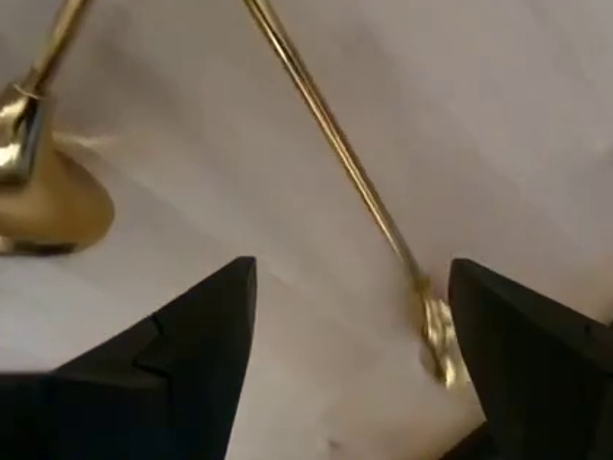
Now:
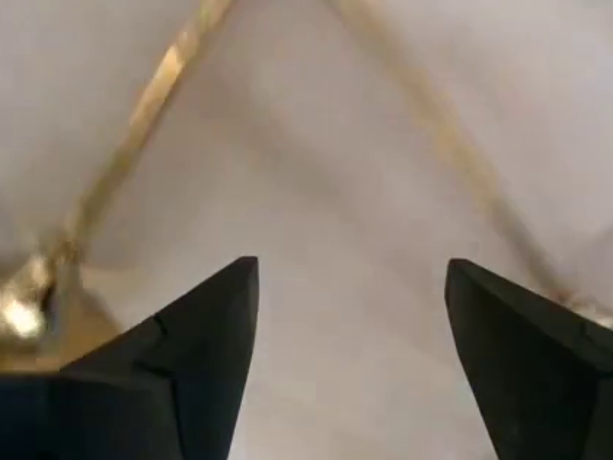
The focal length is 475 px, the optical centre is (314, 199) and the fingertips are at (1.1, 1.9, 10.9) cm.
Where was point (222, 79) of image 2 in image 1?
out of view
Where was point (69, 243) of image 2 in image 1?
[40, 73]
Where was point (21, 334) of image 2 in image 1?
out of view
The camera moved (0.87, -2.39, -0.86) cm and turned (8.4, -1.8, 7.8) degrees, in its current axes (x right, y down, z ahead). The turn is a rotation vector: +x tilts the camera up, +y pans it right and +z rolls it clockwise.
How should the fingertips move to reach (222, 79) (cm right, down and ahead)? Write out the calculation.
Same point in image 1: out of view, so can't triangulate
Depth ≈ 16.0 cm
Right of the camera = (x - centre x) * depth / focal length = (222 - 314) * 16.0 / 475 = -3.1 cm
Down from the camera = (y - centre y) * depth / focal length = (79 - 199) * 16.0 / 475 = -4.0 cm
Offset = (right, down, depth) - fingertips = (-3.1, -4.0, 16.0) - (1.1, 1.9, 10.9) = (-4.2, -5.9, 5.1) cm
If I closed now, would that point be between the fingertips? no
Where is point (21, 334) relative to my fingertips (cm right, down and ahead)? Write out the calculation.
Same point in image 1: out of view, so can't triangulate
Depth ≈ 17.2 cm
Right of the camera = (x - centre x) * depth / focal length = (21 - 314) * 17.2 / 475 = -10.6 cm
Down from the camera = (y - centre y) * depth / focal length = (334 - 199) * 17.2 / 475 = 4.9 cm
Offset = (right, down, depth) - fingertips = (-10.6, 4.9, 17.2) - (1.1, 1.9, 10.9) = (-11.7, 3.0, 6.3) cm
If I closed now, would that point be between the fingertips? no
